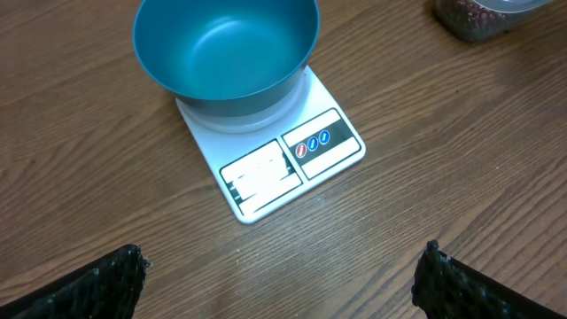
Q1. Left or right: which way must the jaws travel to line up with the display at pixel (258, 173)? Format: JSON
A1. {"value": "left"}

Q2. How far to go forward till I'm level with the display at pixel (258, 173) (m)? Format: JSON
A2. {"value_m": 0.184}

